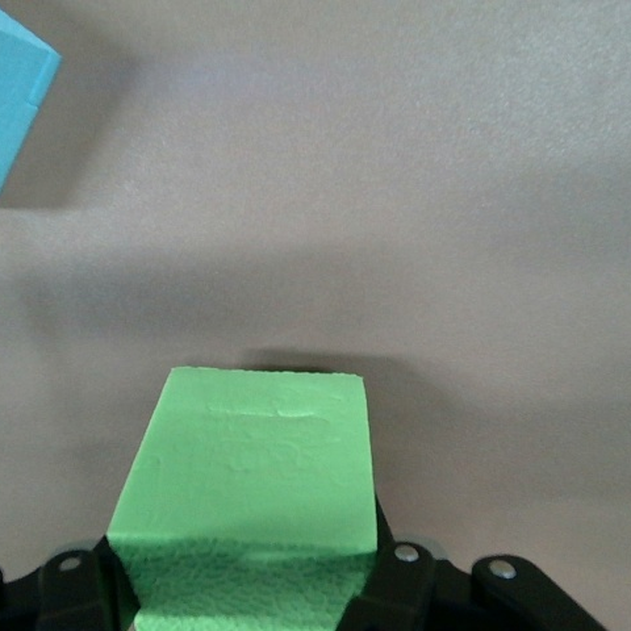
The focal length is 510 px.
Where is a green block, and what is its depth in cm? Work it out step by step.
Location: (242, 529)
Endpoints: (120, 499), (373, 499)
Apparent size = 373 − 120 = 253 px
Real size ≈ 5.9 cm
Depth = focal length × real size / apparent size = 510 × 5.9 / 253 = 11.9 cm
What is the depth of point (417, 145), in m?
0.159
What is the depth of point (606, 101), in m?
0.149
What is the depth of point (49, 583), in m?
0.104
